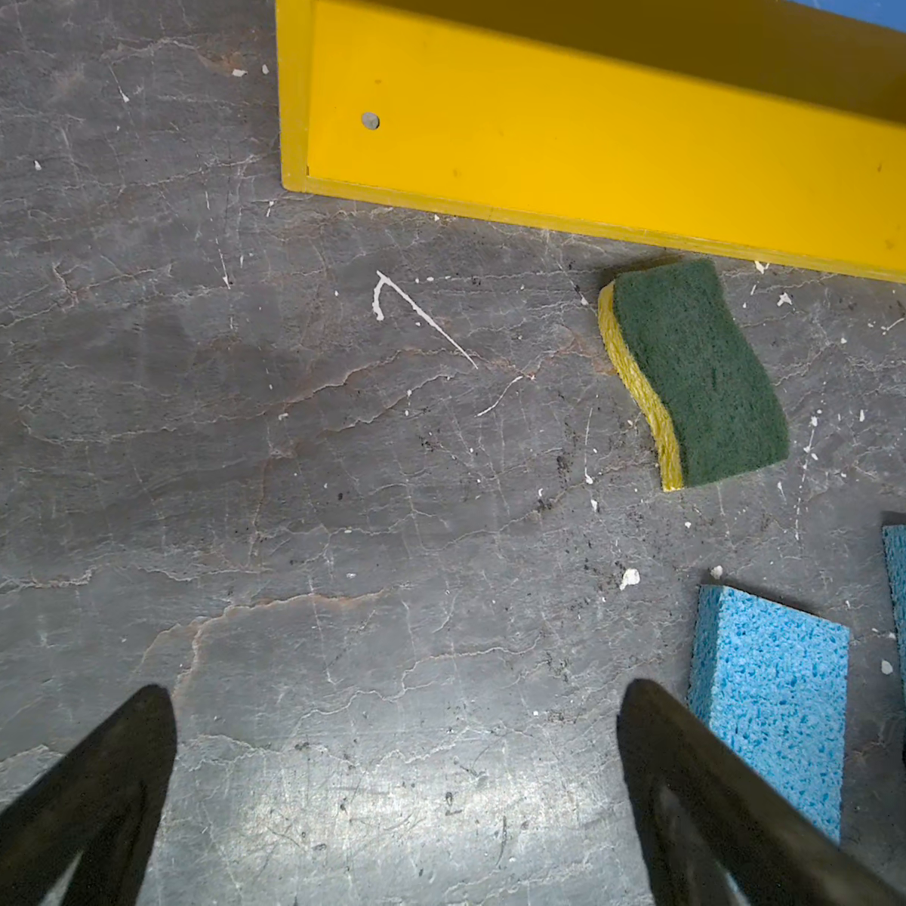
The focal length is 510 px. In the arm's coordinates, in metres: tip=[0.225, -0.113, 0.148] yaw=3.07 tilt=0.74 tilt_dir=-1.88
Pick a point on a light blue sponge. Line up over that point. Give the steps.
Light blue sponge: pixel (770, 655)
Going straight down, the gripper lands at: (335, 635)
Gap right in the picture ≈ 0.213 m
Gap up in the picture ≈ -0.014 m
Picture right, in the arm's axes = (cos(yaw), sin(yaw)) = (cos(3.07), sin(3.07)) = (-0.997, 0.072)
Picture up, in the arm's axes = (-sin(yaw), cos(yaw)) = (-0.072, -0.997)
Move = gap right × picture right + gap up × picture up = 0.213 × (-0.997, 0.072) + (-0.014) × (-0.072, -0.997) = (-0.211, 0.029) m
New position = tip + move = (0.225, -0.113) + (-0.211, 0.029) = (0.014, -0.084) m
Distance to move = √((-0.211)² + 0.029²) = 0.213 m
Lined up before moving (within 0.02 m)? 0.213 ≥ 0.02, so no
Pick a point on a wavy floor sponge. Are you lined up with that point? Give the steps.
Wavy floor sponge: pixel (684, 360)
Going straight down, the gripper lands at: (335, 635)
Gap right in the picture ≈ 0.176 m
Gap up in the picture ≈ 0.124 m
Picture right, in the arm's axes = (cos(yaw), sin(yaw)) = (cos(3.07), sin(3.07)) = (-0.997, 0.072)
Picture up, in the arm's axes = (-sin(yaw), cos(yaw)) = (-0.072, -0.997)
Move = gap right × picture right + gap up × picture up = 0.176 × (-0.997, 0.072) + 0.124 × (-0.072, -0.997) = (-0.184, -0.111) m
New position = tip + move = (0.225, -0.113) + (-0.184, -0.111) = (0.041, -0.224) m
Distance to move = √((-0.184)² + (-0.111)²) = 0.215 m
Lined up (within 0.02 m)? 0.215 ≥ 0.02, so no
